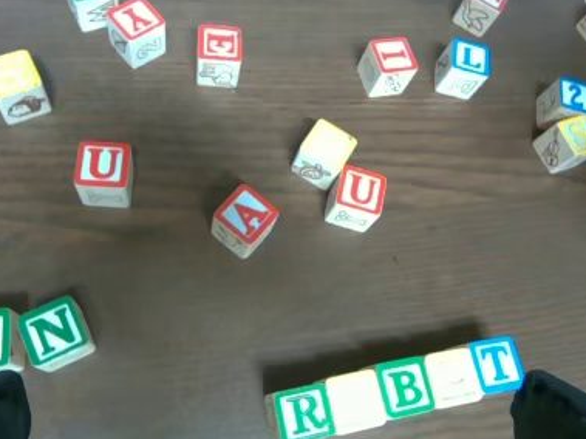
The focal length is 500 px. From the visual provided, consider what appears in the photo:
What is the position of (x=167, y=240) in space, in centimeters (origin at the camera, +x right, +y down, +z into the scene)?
(-8.0, 1.3, 31.6)

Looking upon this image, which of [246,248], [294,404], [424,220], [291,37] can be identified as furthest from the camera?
[291,37]

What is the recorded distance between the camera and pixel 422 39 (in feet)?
1.40

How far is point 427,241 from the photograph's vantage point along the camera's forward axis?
35.5cm

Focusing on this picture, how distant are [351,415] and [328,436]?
33mm

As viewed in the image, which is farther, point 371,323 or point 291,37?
point 291,37

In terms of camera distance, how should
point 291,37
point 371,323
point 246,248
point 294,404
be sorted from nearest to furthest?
point 294,404, point 246,248, point 371,323, point 291,37

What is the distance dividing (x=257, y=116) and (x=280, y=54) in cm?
6.1

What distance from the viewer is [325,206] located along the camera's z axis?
0.35 m

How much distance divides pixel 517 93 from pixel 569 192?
0.09 metres

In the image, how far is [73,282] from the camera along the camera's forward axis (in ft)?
0.96

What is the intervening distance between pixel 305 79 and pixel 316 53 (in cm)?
2.8

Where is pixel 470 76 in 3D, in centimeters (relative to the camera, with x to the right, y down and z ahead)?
(13.3, -10.8, 38.6)

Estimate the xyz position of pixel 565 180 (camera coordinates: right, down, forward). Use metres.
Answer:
(0.212, -0.031, 0.403)

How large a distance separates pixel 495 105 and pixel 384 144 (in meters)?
0.11

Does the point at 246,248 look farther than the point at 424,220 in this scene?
No

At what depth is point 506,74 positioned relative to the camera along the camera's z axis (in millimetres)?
431

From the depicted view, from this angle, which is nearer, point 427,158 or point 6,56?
point 6,56

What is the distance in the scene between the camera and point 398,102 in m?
0.40

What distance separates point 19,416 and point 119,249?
0.22 meters

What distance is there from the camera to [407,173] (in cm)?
37.3

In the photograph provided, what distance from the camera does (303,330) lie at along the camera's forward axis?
31.4cm

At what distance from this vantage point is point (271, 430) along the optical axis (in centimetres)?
28.4
